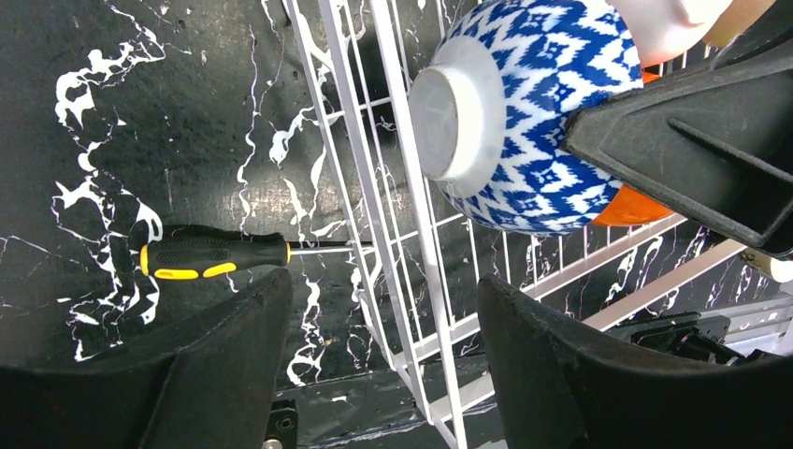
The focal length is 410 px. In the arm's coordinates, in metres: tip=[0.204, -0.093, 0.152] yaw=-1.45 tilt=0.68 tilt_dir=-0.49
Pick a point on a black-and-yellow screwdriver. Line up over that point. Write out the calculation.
Black-and-yellow screwdriver: pixel (185, 257)
Going straight down, the gripper lands at: (298, 193)
Gap right in the picture: about -0.072 m
Gap up in the picture: about -0.026 m
Picture right, in the arm's axes = (cos(yaw), sin(yaw)) = (cos(-1.45), sin(-1.45)) = (0.121, -0.993)
Picture up, in the arm's axes = (-sin(yaw), cos(yaw)) = (0.993, 0.121)
Move = gap right * picture right + gap up * picture up = -0.072 * (0.121, -0.993) + (-0.026) * (0.993, 0.121) = (-0.035, 0.068) m
New position = tip + move = (0.204, -0.093) + (-0.035, 0.068) = (0.169, -0.025) m
Length of the move = sqrt((-0.035)^2 + 0.068^2) = 0.076 m
Lined up before moving (within 0.02 m)? 0.076 >= 0.02, so no
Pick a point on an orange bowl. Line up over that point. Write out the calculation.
Orange bowl: pixel (631, 210)
Going straight down, the gripper lands at: (298, 193)
Gap right in the picture: about 0.206 m
Gap up in the picture: about -0.012 m
Picture right, in the arm's axes = (cos(yaw), sin(yaw)) = (cos(-1.45), sin(-1.45)) = (0.121, -0.993)
Picture up, in the arm's axes = (-sin(yaw), cos(yaw)) = (0.993, 0.121)
Move = gap right * picture right + gap up * picture up = 0.206 * (0.121, -0.993) + (-0.012) * (0.993, 0.121) = (0.013, -0.206) m
New position = tip + move = (0.204, -0.093) + (0.013, -0.206) = (0.217, -0.299) m
Length of the move = sqrt(0.013^2 + (-0.206)^2) = 0.206 m
Lined up before moving (within 0.02 m)? 0.206 >= 0.02, so no
